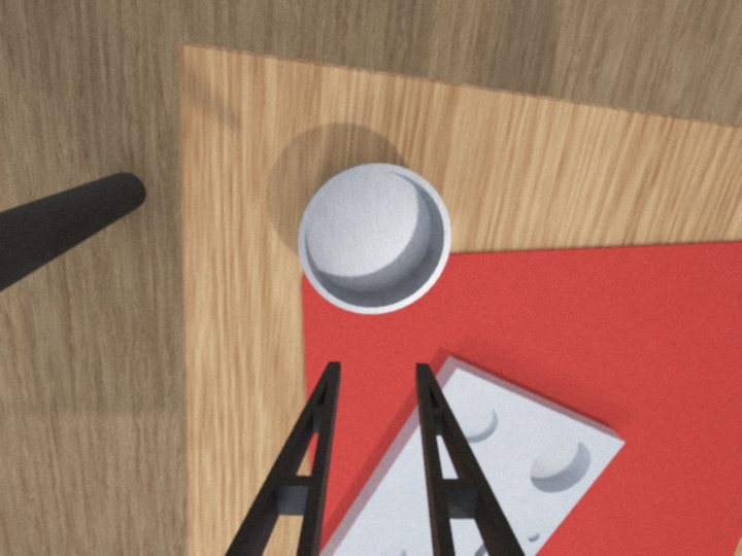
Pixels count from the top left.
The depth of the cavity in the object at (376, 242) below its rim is 2.1 cm.
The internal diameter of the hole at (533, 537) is 1.1 cm.
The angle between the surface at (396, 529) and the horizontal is 0 degrees.
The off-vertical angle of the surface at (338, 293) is 5 degrees.
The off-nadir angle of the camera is 22 degrees.
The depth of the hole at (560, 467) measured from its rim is 1.1 cm.
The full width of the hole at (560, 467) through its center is 5.0 cm.
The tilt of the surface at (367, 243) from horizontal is 0 degrees.
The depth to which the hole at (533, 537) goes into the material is 0.3 cm.
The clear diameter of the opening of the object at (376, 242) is 7.7 cm.
